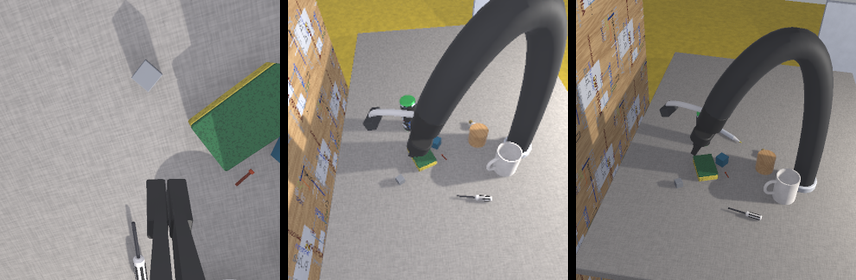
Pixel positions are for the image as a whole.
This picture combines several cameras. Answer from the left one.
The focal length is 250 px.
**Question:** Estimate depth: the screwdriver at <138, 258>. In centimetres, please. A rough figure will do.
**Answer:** 33 cm

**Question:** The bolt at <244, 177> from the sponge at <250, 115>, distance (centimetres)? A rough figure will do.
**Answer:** 8 cm

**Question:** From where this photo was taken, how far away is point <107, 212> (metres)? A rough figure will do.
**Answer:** 0.32 m

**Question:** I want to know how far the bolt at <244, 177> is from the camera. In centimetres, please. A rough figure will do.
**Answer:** 29 cm

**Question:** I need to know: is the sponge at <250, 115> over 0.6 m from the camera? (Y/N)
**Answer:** N

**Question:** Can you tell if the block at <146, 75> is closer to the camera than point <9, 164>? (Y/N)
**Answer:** Y

